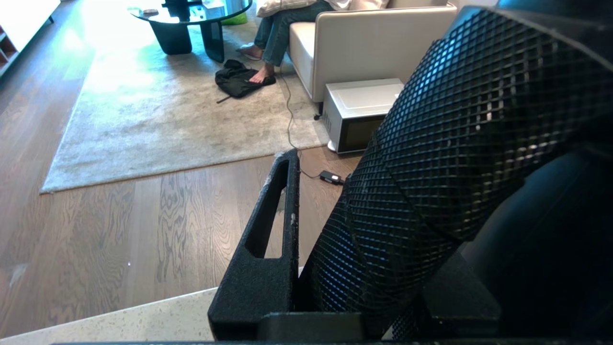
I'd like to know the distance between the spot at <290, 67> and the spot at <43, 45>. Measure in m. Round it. 2.28 metres
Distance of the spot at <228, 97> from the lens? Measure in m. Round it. 2.20 metres
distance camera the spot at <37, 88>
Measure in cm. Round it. 230 centimetres
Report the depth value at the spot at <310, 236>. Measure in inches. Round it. 57 inches
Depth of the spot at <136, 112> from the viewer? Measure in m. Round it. 2.11 metres
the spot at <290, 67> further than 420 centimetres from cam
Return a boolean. False
